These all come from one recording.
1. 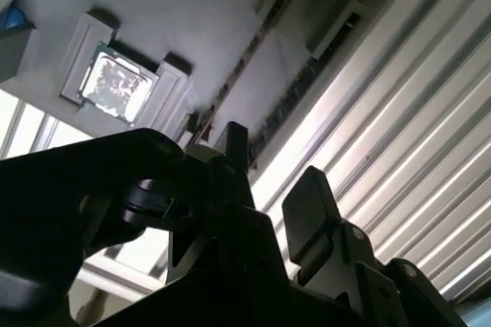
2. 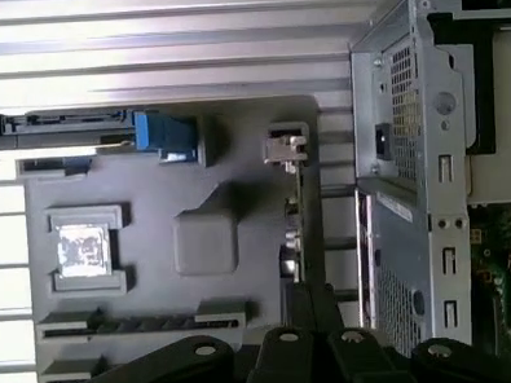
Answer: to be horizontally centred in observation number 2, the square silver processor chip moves right.
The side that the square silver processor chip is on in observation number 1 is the left.
